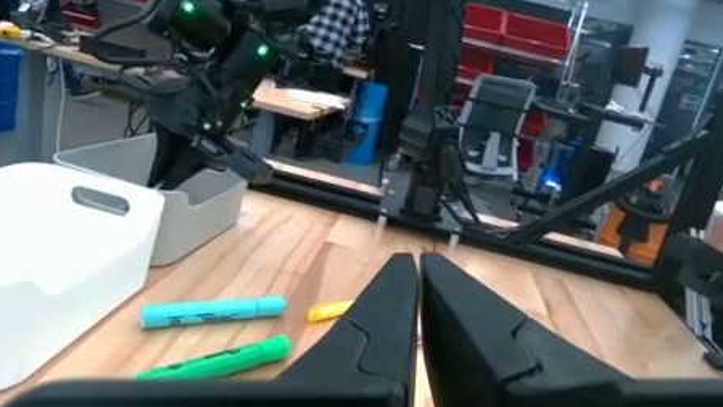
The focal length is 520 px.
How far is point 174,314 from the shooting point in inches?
16.58

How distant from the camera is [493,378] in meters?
0.06

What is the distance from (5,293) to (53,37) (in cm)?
226.0

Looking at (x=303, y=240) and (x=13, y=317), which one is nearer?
(x=13, y=317)

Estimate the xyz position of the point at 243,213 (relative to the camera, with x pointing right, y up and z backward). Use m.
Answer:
(-0.153, -0.012, -0.686)

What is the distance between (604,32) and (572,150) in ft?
3.28

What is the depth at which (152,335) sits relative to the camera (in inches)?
16.01

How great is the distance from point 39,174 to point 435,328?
488 mm

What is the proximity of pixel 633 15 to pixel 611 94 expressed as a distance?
2.873 feet

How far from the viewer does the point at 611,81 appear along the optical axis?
372.8cm

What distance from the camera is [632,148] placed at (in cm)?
368.1

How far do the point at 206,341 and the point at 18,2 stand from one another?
2.57 meters

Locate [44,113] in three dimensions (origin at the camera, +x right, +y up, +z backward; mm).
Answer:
(-1571, 448, -2589)

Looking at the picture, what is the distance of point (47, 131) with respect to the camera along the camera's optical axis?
8.663ft

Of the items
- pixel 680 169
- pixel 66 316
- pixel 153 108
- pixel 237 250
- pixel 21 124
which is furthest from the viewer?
pixel 21 124

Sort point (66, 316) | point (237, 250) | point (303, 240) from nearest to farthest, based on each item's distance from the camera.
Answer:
point (66, 316)
point (237, 250)
point (303, 240)

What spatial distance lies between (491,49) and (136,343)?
3.72m

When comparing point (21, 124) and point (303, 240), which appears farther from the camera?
point (21, 124)

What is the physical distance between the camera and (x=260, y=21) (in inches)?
20.86

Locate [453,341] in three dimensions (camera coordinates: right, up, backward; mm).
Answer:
(14, -21, -78)

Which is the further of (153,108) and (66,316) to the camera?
(153,108)

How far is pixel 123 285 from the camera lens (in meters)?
0.42

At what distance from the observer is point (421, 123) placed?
0.71m
